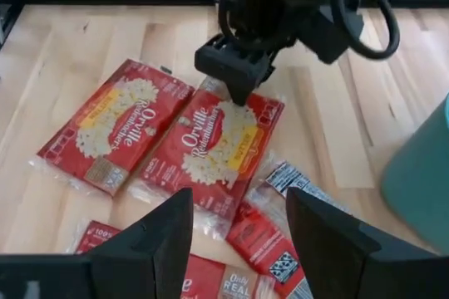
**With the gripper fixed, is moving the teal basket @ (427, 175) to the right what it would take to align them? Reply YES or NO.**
NO

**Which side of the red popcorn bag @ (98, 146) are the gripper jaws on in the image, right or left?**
Right

